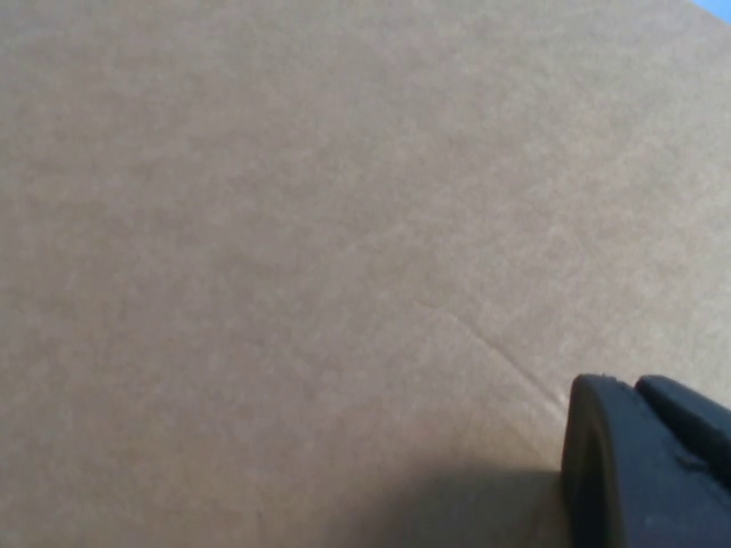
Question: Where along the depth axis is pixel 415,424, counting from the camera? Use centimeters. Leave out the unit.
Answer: 13.3

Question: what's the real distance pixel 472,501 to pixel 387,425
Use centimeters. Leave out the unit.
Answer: 2.1

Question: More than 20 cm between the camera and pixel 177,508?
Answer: No.

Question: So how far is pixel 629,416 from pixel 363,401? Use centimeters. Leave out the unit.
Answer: 5.3

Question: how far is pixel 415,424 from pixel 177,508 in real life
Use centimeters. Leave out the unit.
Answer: 4.5

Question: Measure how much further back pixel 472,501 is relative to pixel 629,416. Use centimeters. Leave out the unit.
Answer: 2.8

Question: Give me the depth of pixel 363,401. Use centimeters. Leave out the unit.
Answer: 13.5

